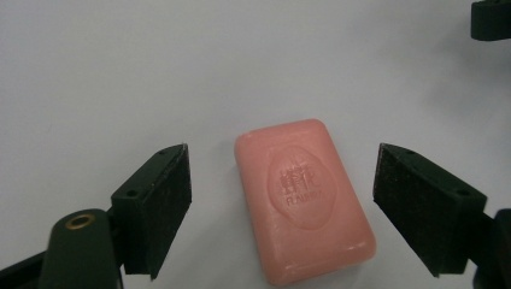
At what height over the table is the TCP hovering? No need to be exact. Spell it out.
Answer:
forty-three millimetres
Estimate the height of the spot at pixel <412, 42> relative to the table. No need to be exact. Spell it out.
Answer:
zero millimetres
